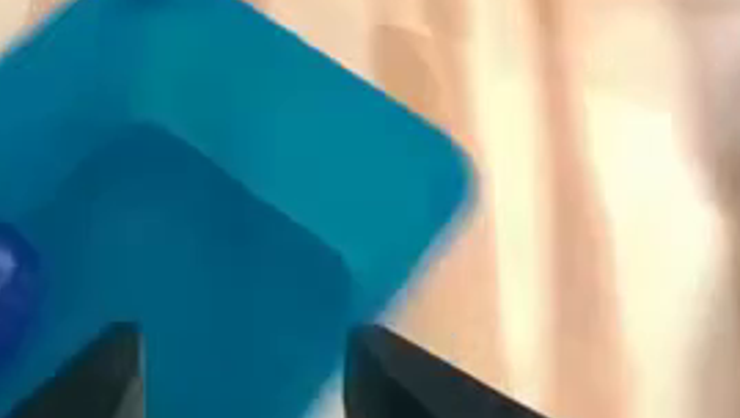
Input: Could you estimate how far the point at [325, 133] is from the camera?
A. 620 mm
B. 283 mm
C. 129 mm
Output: B
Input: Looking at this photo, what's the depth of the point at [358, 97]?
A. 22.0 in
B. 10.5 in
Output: B
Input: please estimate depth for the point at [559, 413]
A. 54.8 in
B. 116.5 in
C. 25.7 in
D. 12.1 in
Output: D
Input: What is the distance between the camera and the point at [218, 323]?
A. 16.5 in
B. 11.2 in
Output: B
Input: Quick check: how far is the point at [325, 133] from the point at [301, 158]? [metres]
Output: 0.016 m
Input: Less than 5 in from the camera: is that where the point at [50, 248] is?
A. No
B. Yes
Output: A
